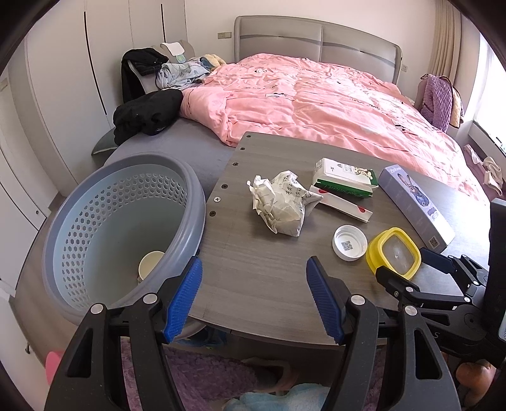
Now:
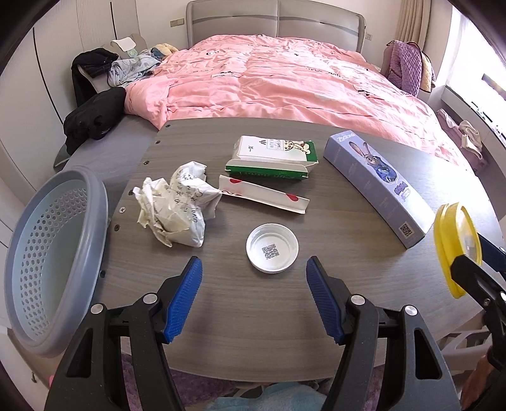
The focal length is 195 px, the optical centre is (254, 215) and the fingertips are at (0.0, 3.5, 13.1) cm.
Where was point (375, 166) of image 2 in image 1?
[415, 194]
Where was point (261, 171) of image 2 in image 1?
[340, 187]
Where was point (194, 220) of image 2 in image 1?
[301, 214]
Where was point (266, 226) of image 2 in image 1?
[346, 227]
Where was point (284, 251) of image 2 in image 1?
[356, 247]
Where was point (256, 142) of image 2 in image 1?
[335, 165]
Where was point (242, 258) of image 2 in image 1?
[328, 248]
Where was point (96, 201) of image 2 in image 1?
[197, 187]
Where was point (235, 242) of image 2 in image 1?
[321, 236]
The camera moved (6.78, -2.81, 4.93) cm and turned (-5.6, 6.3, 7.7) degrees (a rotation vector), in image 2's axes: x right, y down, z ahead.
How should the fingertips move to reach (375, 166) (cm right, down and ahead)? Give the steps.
Match in image 1: (415, 194)
Lens distortion: too large to triangulate
Depth by eye ≈ 17.1 cm
Right of the camera ≈ 12.7 cm
Down from the camera ≈ -5.2 cm
Offset = (right, down, depth) - fingertips = (12.7, -5.2, 17.1) - (0.0, 3.5, 13.1) = (12.7, -8.7, 4.0) cm
Between the fingers? no
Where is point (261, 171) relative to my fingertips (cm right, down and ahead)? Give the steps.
Match in image 1: (340, 187)
Lens distortion: too large to triangulate
Depth by eye ≈ 17.3 cm
Right of the camera = (x - centre x) · depth / focal length = (261 - 254) · 17.3 / 195 = 0.6 cm
Down from the camera = (y - centre y) · depth / focal length = (171 - 215) · 17.3 / 195 = -3.9 cm
Offset = (right, down, depth) - fingertips = (0.6, -3.9, 17.3) - (0.0, 3.5, 13.1) = (0.6, -7.4, 4.2) cm
Between the fingers? no
